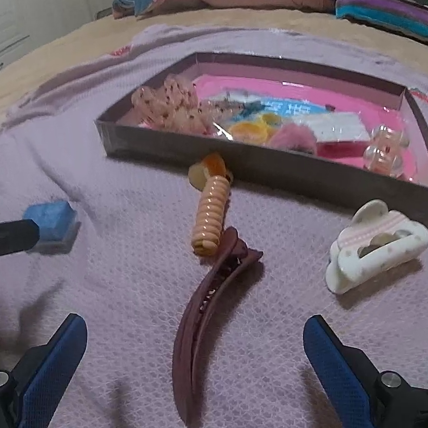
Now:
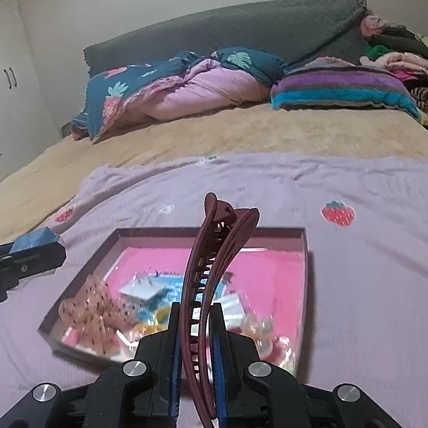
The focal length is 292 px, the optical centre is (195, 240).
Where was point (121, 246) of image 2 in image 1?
[197, 70]
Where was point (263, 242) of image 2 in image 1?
[360, 91]
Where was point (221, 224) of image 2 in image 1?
moved
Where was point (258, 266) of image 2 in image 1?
[359, 107]
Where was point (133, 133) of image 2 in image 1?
[184, 13]
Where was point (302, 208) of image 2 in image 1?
hidden
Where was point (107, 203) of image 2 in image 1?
[171, 46]
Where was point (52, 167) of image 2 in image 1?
[92, 35]
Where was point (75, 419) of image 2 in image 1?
on the gripper
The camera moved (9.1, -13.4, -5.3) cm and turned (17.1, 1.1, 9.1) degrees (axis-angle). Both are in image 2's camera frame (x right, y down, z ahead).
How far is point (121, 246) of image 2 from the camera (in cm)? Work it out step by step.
Match in image 1: (197, 70)
Lens distortion: too large to triangulate
Depth by eye ≈ 48.7 cm
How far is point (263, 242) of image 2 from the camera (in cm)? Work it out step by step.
Match in image 1: (360, 91)
Lens distortion: too large to triangulate
Depth by eye ≈ 40.6 cm
